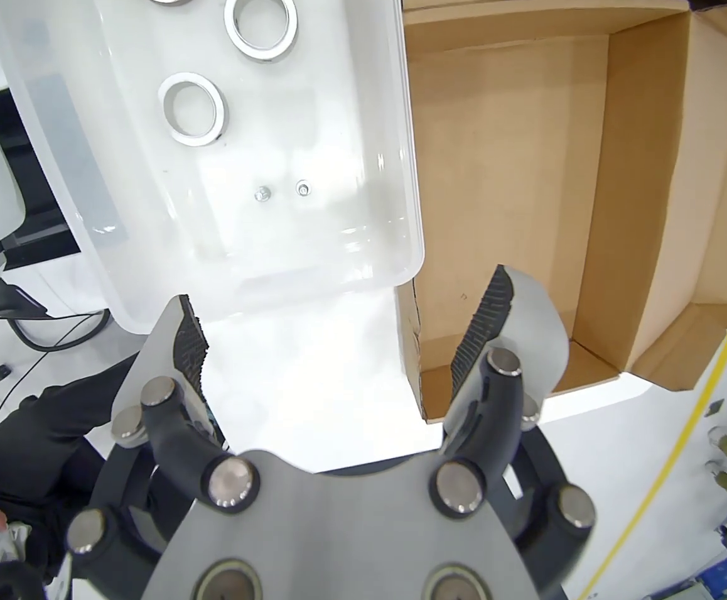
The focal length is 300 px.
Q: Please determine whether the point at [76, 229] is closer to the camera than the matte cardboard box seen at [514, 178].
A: Yep.
